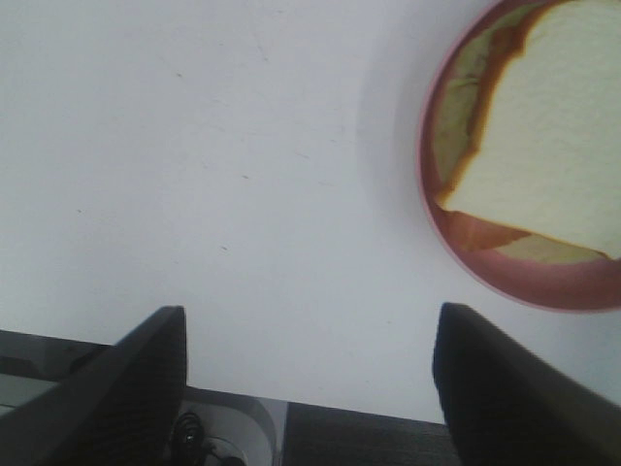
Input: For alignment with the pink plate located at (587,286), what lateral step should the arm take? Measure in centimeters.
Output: Right: 18.3 cm.
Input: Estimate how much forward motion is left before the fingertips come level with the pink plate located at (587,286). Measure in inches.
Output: 6.9 in.
